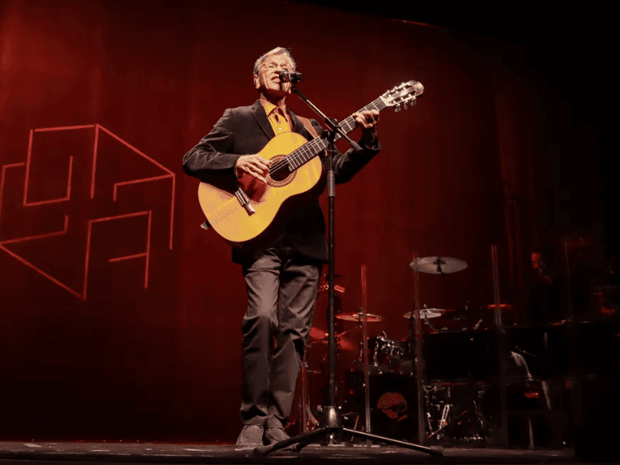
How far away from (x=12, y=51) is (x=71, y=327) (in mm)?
2166

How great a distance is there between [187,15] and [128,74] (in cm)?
72

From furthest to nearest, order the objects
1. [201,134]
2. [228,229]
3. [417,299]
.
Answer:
[201,134]
[417,299]
[228,229]

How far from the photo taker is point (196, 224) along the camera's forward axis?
4724mm

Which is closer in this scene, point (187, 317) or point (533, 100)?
point (187, 317)

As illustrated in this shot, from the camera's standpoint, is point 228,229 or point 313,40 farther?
point 313,40

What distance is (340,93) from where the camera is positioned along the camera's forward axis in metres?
5.23

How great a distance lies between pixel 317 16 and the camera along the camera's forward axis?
5.21 meters

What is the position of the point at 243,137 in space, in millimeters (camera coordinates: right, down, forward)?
(-293, -419, 2606)

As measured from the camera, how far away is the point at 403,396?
4374 mm

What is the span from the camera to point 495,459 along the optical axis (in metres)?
1.77

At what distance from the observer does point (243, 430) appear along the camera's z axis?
2.24 meters

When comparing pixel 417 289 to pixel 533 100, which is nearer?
pixel 417 289

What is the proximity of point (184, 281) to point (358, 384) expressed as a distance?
1.55 meters

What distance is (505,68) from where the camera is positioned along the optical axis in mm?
5632

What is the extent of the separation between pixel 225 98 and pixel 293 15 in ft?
3.20

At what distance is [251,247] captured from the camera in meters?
2.41

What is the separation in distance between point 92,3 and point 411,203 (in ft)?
10.3

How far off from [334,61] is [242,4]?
0.92m

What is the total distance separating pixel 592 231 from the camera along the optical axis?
182 inches

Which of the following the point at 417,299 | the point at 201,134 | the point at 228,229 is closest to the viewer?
the point at 228,229

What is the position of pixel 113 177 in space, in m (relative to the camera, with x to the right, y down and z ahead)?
(-1.52, -0.43, 4.59)

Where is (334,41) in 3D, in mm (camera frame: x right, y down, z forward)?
(215, -1707, 5259)
